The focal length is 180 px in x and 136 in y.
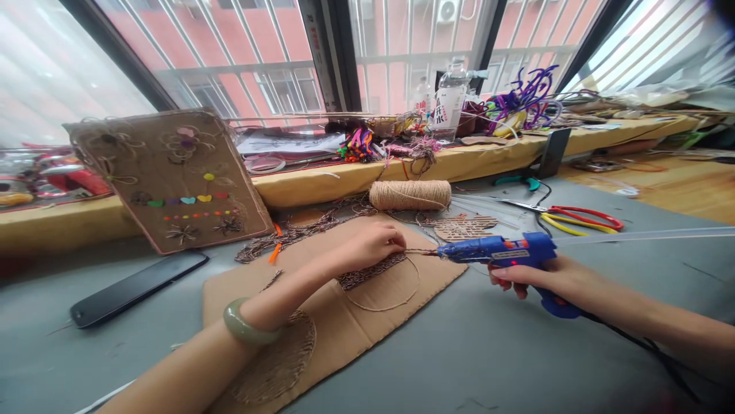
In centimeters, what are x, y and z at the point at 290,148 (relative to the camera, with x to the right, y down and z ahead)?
(-18.9, -19.1, 44.5)

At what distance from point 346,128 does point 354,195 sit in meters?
0.39

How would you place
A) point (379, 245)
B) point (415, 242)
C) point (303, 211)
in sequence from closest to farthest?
point (379, 245), point (415, 242), point (303, 211)

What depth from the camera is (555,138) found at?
44.1cm

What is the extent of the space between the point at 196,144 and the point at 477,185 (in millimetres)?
615

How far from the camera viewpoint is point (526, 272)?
0.527ft

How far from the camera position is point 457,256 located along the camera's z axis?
0.662 ft

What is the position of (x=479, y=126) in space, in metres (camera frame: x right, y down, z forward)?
(0.359, -0.348, 0.583)

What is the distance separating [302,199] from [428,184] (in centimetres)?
27.7

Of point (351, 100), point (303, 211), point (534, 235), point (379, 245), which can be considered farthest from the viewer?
point (351, 100)

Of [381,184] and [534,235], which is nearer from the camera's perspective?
[534,235]

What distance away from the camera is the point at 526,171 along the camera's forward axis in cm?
52.1

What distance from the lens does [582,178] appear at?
49.1 centimetres

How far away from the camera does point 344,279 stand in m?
0.26

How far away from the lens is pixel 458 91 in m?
0.40

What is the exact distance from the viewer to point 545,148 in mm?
455

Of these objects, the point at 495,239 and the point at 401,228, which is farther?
the point at 401,228

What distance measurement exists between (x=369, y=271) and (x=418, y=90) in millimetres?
853

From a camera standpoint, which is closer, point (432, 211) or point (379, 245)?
point (379, 245)

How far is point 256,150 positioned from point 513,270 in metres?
0.54

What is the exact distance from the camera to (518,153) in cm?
46.1

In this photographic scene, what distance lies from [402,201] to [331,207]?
179 mm

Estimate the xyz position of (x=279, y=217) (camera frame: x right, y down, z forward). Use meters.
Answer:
(-0.204, 0.032, 0.422)
